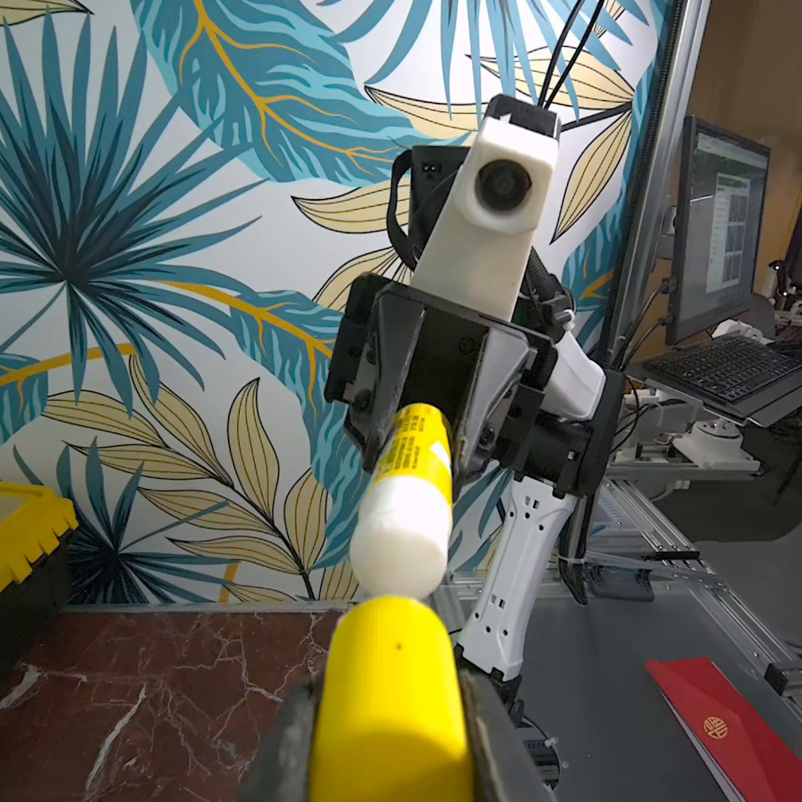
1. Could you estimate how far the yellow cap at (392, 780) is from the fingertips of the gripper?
2.1 centimeters
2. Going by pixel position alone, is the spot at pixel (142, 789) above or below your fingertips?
below
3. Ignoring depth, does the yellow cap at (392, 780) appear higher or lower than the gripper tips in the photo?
lower
